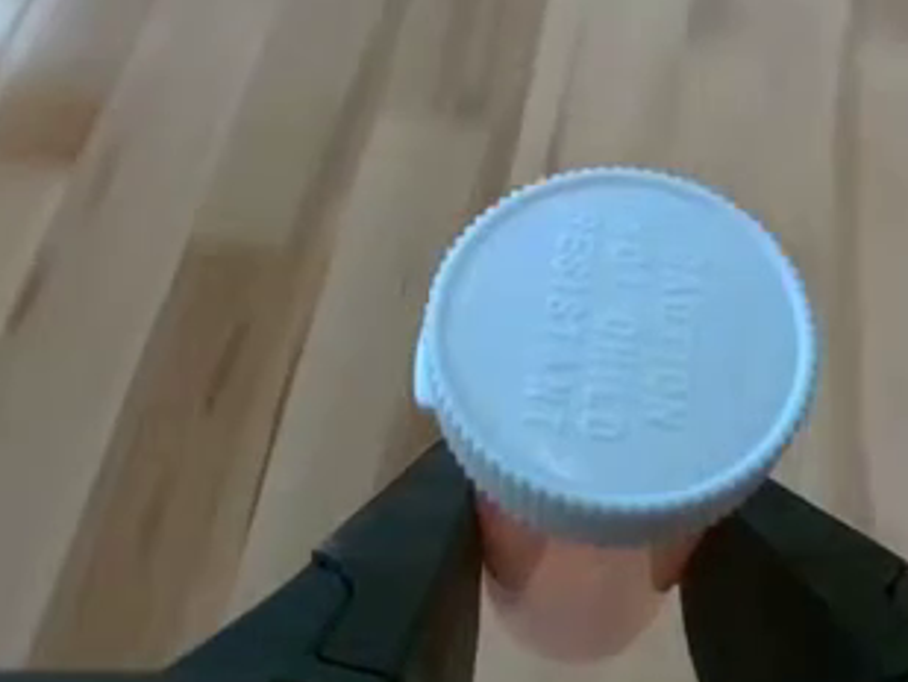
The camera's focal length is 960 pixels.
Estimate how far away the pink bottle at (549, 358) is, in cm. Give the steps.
Physical span ≈ 2.8 cm
Opposite edges: (438, 268), (733, 506)
Span in pixels = √((733 - 438)² + (506 - 268)²) = 379 px
Distance = focal length × physical span / span in pixels = 960 × 2.8 / 379 = 7.1 cm
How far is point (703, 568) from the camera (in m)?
0.091
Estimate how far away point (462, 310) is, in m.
0.071
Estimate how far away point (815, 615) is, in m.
0.069
